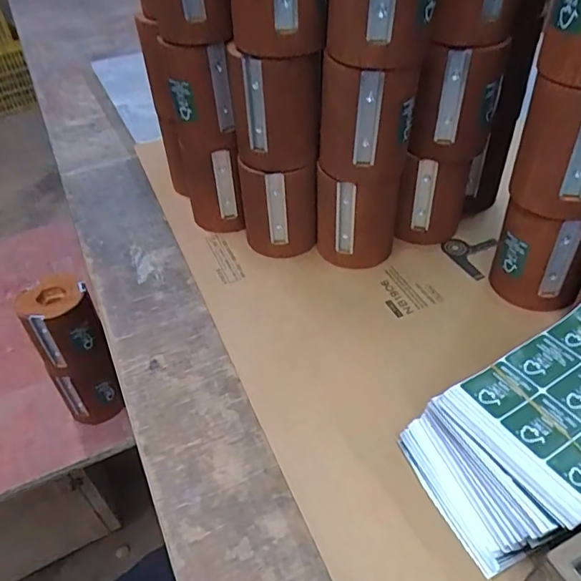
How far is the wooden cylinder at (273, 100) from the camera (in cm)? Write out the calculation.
Edges: (273, 59), (273, 172)
Physical size ≈ 10.4 cm
Apparent size = 172 − 59 = 113 px
Focal length ≈ 520 px
Depth = focal length × physical size ÷ apparent size = 520 × 10.4 ÷ 113 = 47.9 cm
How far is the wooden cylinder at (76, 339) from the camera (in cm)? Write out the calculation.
Edges: (41, 279), (111, 418)
Physical size ≈ 19.7 cm
Apparent size = √((111 − 41)² + (418 − 279)²) = 156 px
Depth = focal length × physical size ÷ apparent size = 520 × 19.7 ÷ 156 = 65.7 cm
